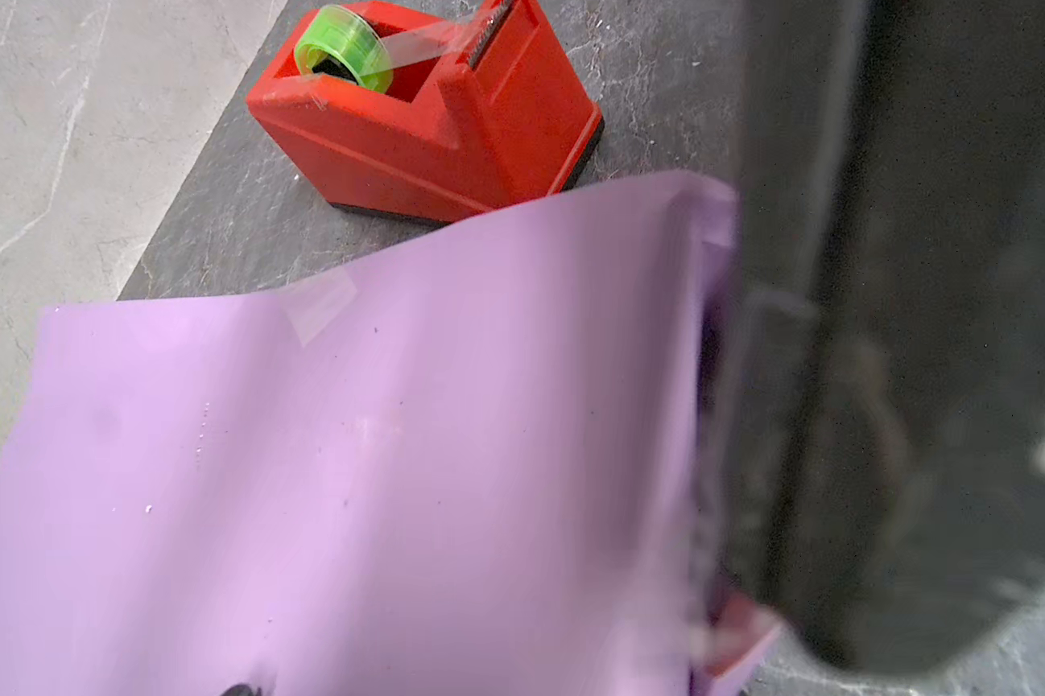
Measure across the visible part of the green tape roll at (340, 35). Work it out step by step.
Real size ≈ 3.7 cm
Edge pixels: (302, 35), (389, 56)
Size in pixels = √((389 − 302)² + (56 − 35)²) = 89 px
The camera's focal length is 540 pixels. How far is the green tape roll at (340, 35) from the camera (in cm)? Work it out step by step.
Depth = focal length × real size / size in pixels = 540 × 3.7 / 89 = 22.4 cm
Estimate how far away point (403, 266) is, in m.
0.117
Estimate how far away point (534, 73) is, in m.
0.195
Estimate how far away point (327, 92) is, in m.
0.224
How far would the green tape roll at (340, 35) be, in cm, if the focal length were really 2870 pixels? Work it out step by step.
Depth = focal length × real size / size in pixels = 2870 × 3.7 / 89 = 119.3 cm
